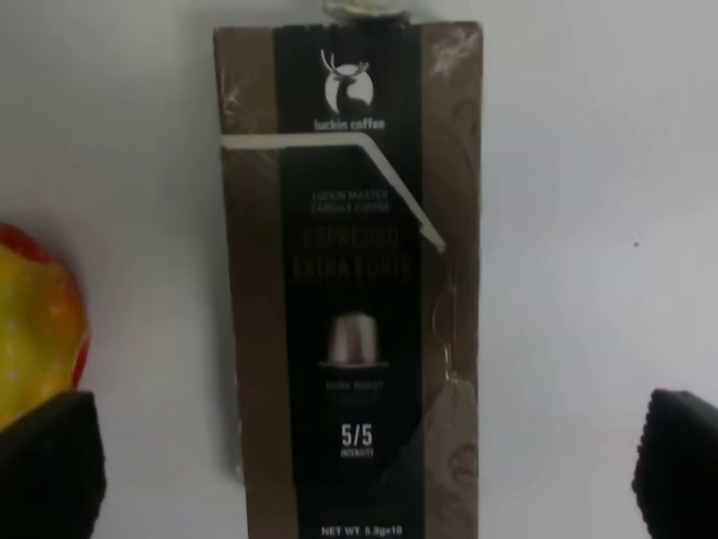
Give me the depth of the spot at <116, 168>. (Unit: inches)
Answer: 8.3 in
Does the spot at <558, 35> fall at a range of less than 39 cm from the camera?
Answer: yes
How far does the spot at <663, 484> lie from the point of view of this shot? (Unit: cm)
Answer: 11.0 cm
